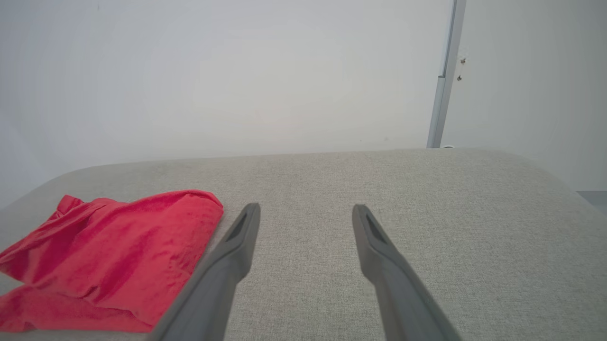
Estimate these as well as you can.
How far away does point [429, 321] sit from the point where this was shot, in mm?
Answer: 57 mm
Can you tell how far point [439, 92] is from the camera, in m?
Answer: 0.552 m
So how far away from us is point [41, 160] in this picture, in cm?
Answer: 80.4 cm
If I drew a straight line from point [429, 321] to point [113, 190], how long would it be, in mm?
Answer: 542 mm
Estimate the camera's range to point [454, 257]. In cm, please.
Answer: 22.3 cm
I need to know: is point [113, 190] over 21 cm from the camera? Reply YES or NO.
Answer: YES
